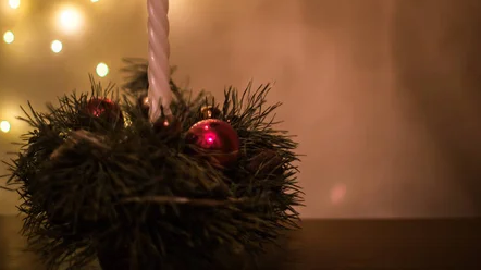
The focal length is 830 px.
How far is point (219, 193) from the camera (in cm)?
63.9
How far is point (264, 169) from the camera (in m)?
0.696
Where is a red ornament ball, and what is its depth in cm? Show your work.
Position in the image: (214, 140)
Edges: (190, 127), (238, 154)
Size in the image = √((238 − 190)² + (154 − 127)²) = 55 px
Physical size ≈ 4.4 cm
Distance = focal length × physical size ÷ size in the image = 830 × 4.4 ÷ 55 = 66.4 cm
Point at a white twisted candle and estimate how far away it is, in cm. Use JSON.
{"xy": [157, 20], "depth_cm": 70.1}
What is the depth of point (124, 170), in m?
0.621
